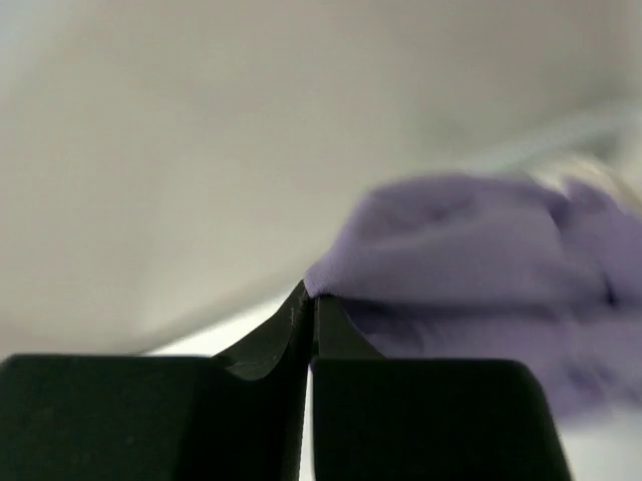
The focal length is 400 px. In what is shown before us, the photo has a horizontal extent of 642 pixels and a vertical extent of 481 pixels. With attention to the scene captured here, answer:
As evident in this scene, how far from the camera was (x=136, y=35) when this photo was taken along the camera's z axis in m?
0.387

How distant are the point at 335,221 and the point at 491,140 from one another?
26.1 cm

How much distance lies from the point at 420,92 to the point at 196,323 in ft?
2.364

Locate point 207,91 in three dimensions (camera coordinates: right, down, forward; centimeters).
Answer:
(-13.8, -16.4, 43.9)

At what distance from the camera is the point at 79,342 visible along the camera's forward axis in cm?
94.3

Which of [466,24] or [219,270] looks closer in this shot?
[466,24]

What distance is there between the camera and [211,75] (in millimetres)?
426

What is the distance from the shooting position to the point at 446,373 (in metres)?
0.033

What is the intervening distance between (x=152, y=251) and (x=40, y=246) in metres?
0.174

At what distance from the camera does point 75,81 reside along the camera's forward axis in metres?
0.419

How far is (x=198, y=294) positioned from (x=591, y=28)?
29.72 inches

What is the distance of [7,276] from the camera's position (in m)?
0.698

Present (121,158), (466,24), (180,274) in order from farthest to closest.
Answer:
(180,274)
(121,158)
(466,24)

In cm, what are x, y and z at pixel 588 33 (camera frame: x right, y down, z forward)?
(28.2, -22.3, 42.4)

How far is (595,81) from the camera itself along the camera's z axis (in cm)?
47.4

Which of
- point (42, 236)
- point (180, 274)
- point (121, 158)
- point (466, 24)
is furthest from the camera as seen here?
point (180, 274)

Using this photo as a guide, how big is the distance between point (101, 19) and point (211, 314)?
0.638 metres

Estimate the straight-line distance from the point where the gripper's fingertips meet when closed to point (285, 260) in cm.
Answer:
58.2

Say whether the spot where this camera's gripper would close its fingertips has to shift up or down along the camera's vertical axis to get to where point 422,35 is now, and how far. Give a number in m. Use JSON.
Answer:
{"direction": "up", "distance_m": 0.231}

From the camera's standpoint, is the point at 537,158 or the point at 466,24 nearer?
the point at 466,24

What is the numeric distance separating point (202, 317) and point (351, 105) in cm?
62.9

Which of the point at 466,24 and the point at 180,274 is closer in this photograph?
the point at 466,24

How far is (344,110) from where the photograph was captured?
47.6 cm

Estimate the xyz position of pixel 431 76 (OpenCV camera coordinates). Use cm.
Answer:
(11.7, -18.4, 44.8)

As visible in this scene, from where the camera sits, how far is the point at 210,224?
62.6 centimetres

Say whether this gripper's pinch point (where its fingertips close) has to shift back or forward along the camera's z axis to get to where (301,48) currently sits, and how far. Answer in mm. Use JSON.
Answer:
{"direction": "forward", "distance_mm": 261}

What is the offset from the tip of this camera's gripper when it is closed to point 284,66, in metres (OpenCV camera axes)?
(-0.043, -0.204, 0.275)
